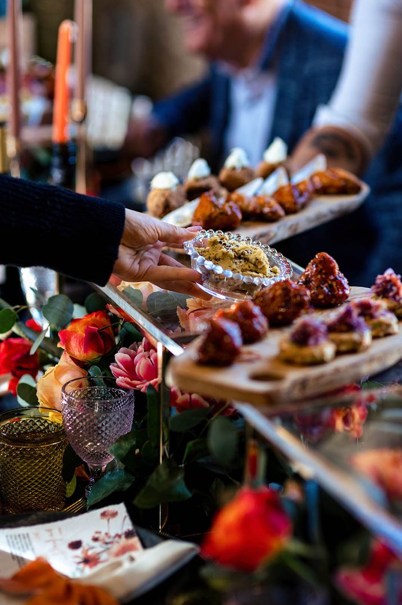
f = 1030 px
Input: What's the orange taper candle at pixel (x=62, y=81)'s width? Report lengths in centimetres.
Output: 1.9 cm
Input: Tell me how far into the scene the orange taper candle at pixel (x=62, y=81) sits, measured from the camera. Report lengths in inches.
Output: 65.4 in
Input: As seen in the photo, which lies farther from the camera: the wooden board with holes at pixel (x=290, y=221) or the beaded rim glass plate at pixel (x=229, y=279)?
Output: the wooden board with holes
